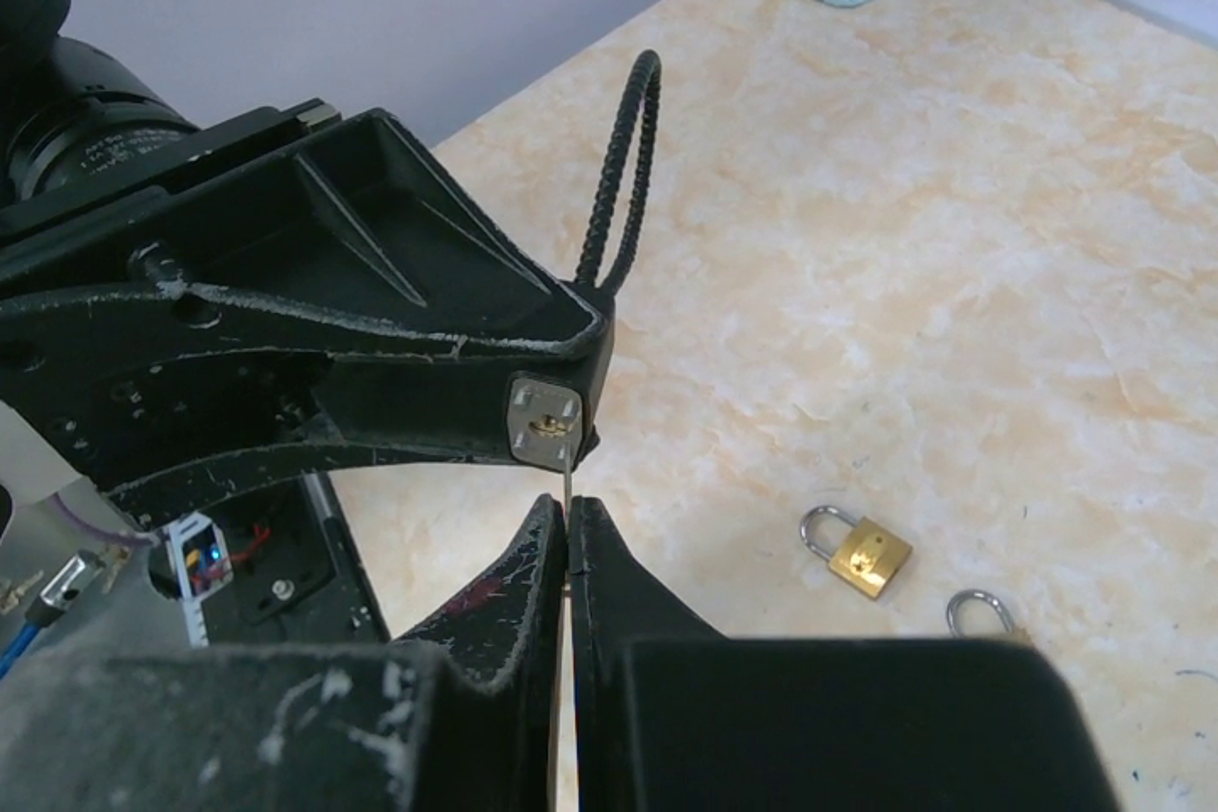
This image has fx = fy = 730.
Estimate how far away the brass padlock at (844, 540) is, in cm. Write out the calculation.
Actual size ≈ 5.9 cm
Edge pixels: (806, 515), (893, 573)
Size in pixels = √((893 - 806)² + (573 - 515)²) = 105 px
Distance from the camera = focal length · actual size / size in pixels = 730 · 5.9 / 105 = 41.0 cm
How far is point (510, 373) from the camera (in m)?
0.159
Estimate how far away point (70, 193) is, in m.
0.157
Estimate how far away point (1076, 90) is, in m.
0.530
